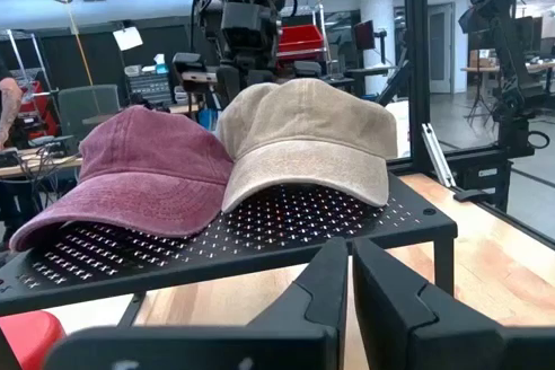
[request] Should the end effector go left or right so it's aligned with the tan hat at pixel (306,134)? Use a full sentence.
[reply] In this image, the tan hat at pixel (306,134) sits on the gripper's left.
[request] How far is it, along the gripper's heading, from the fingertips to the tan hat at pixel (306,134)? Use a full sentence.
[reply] Counting only the direction the gripper points, the tan hat at pixel (306,134) is ahead of the jaw tips by 215 mm.
